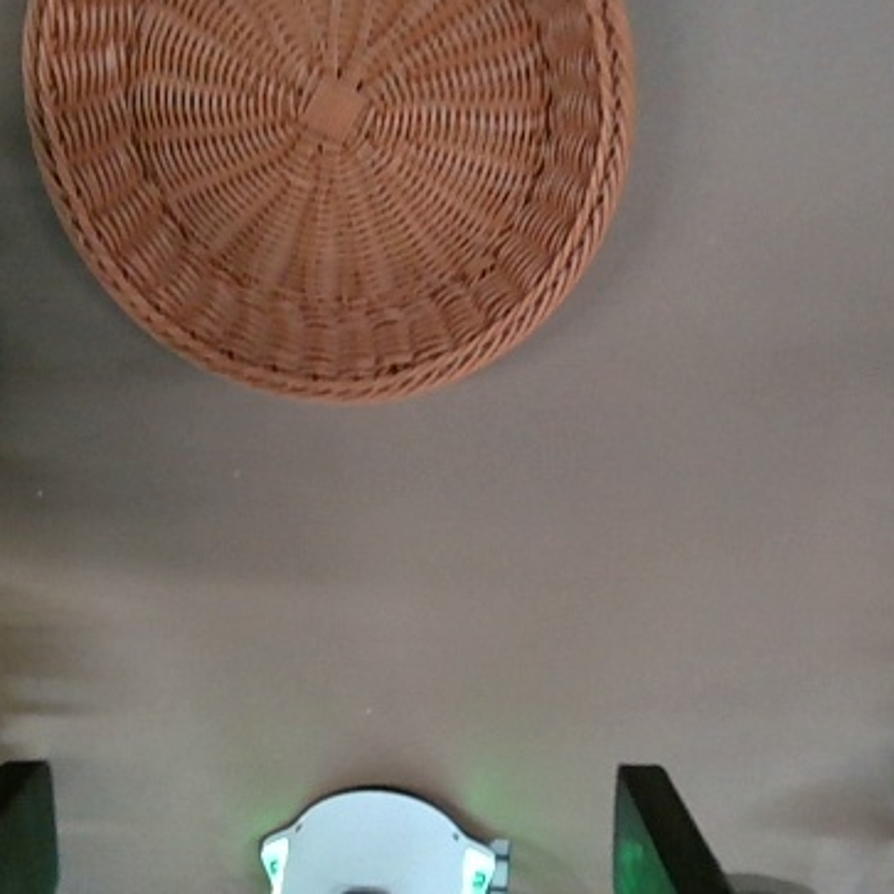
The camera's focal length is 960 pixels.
What three-part shift, in the hand's frame, reaches the basket located at x=328, y=114? 0.029 meters to the left, 0.181 meters up, 0.366 meters forward
